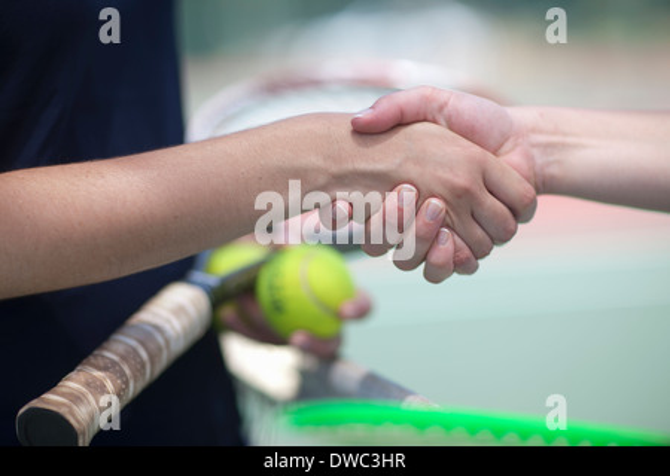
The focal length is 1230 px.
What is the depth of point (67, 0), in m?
0.681
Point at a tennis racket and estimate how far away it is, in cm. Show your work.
Pixel: (204, 289)
Endpoints: (57, 441), (361, 61)
Span in pixels = √((361 - 57)² + (441 - 61)²) = 487 px
Physical span ≈ 29.1 cm
Distance = focal length · physical span / span in pixels = 1230 · 29.1 / 487 = 73.5 cm
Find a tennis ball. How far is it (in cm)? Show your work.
Pixel: (304, 290)
Endpoints: (265, 316), (346, 264)
Span in pixels = √((346 - 265)² + (316 - 264)²) = 96 px
Physical span ≈ 7.3 cm
Distance = focal length · physical span / span in pixels = 1230 · 7.3 / 96 = 93.5 cm
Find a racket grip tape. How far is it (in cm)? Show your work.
Pixel: (118, 368)
Endpoints: (26, 445), (207, 293)
Span in pixels = √((207 - 26)² + (445 - 293)²) = 236 px
Physical span ≈ 12.7 cm
Distance = focal length · physical span / span in pixels = 1230 · 12.7 / 236 = 66.2 cm
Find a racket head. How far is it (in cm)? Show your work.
Pixel: (314, 92)
Endpoints: (192, 116), (469, 78)
Span in pixels = √((469 - 192)² + (116 - 78)²) = 280 px
Physical span ≈ 25.5 cm
Distance = focal length · physical span / span in pixels = 1230 · 25.5 / 280 = 112.0 cm
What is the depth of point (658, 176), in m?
0.755
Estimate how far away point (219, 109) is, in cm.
108.2
